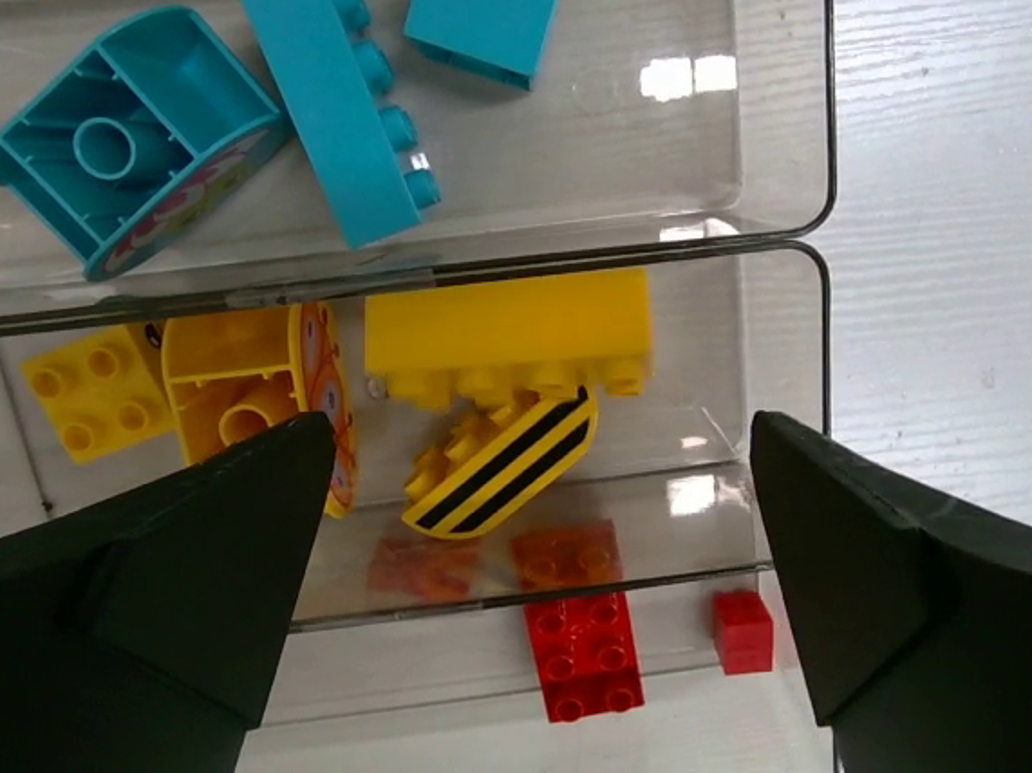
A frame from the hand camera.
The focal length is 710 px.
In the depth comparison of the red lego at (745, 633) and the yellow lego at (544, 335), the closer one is the yellow lego.
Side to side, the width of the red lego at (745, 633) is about 1.8 centimeters.
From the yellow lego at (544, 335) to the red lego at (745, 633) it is 12.7 centimeters.
